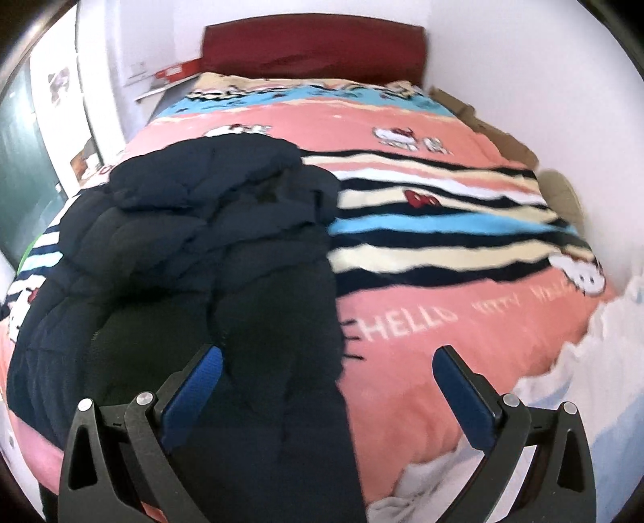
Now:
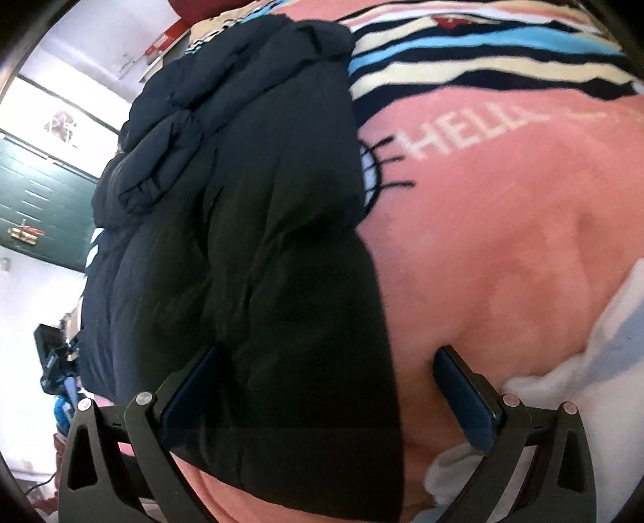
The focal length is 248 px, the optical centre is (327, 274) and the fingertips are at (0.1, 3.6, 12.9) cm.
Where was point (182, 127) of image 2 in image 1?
[197, 235]
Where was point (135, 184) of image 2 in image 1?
[145, 269]
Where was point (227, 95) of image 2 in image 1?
[238, 221]
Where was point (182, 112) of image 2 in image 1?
[200, 220]
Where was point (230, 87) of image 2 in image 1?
[243, 216]
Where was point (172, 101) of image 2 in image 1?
[189, 199]
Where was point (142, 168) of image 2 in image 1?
[156, 258]
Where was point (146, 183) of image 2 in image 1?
[152, 270]
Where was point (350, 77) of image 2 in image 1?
[330, 243]
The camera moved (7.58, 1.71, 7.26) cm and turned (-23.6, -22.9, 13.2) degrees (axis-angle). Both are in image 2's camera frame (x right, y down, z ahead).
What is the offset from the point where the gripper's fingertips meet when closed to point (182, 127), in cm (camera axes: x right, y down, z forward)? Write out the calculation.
Match in image 1: (197, 235)
Lens distortion: too large to triangulate
Estimated depth ≈ 17.4 cm
Right of the camera ≈ -13.8 cm
Down from the camera ≈ -13.9 cm
Offset = (right, down, depth) - fingertips = (-13.8, -13.9, 17.4) - (0.1, 3.6, 12.9) = (-13.9, -17.5, 4.5) cm
Between the fingers? no
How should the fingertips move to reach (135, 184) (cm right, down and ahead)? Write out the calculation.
Match in image 1: (145, 269)
Lens distortion: too large to triangulate
Estimated depth ≈ 17.1 cm
Right of the camera ≈ -18.3 cm
Down from the camera ≈ -8.5 cm
Offset = (right, down, depth) - fingertips = (-18.3, -8.5, 17.1) - (0.1, 3.6, 12.9) = (-18.4, -12.1, 4.2) cm
Between the fingers? no
